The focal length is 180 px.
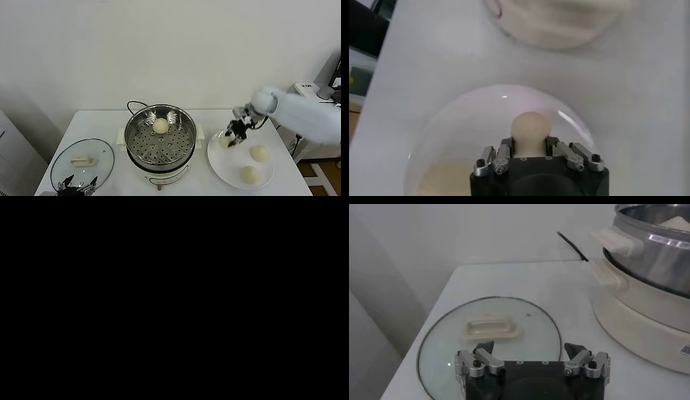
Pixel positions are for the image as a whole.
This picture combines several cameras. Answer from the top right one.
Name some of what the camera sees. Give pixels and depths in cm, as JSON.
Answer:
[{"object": "plate", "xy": [455, 125], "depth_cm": 29.0}]

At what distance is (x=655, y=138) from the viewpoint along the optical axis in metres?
0.35

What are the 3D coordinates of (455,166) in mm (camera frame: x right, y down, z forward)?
(-108, 108, 286)

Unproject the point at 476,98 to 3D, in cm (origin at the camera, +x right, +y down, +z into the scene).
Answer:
(-7.6, -0.4, 29.6)

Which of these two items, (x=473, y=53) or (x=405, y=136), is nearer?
(x=405, y=136)

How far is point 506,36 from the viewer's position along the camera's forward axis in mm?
340

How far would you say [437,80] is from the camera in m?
0.31

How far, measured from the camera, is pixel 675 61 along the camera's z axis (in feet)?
1.27

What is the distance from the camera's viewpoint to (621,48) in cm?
37.3

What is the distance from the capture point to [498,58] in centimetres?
33.1

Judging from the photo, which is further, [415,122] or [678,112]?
[678,112]

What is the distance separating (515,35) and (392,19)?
222 millimetres

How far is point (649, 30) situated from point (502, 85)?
0.36m

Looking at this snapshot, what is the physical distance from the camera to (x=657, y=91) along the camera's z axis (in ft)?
1.21

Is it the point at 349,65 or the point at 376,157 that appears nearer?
the point at 376,157

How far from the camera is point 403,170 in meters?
0.28

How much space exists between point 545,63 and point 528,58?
0.118ft

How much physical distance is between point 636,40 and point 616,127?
198mm
